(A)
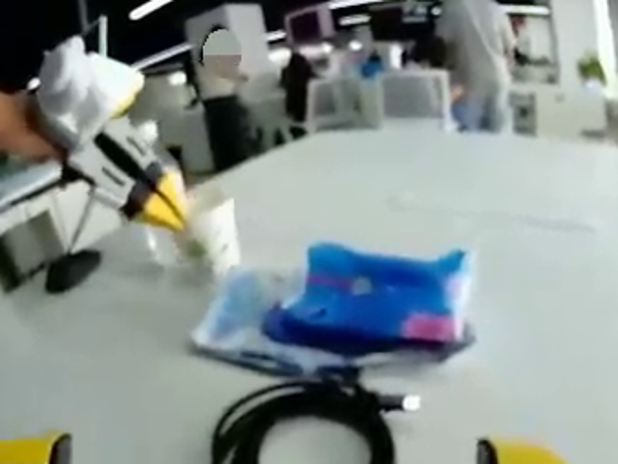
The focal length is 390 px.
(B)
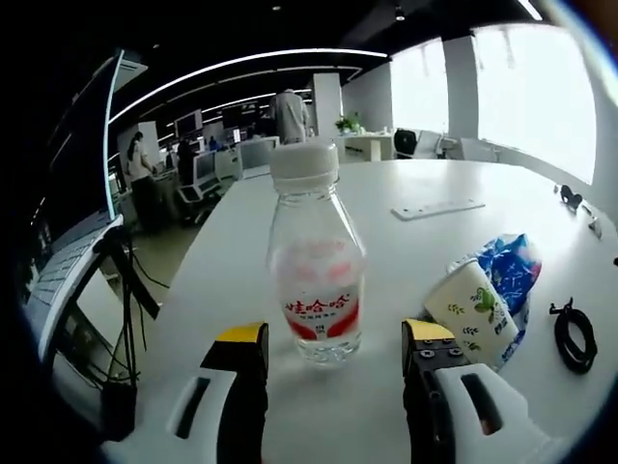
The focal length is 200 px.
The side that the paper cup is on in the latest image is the right.
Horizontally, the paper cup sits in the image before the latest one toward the left.
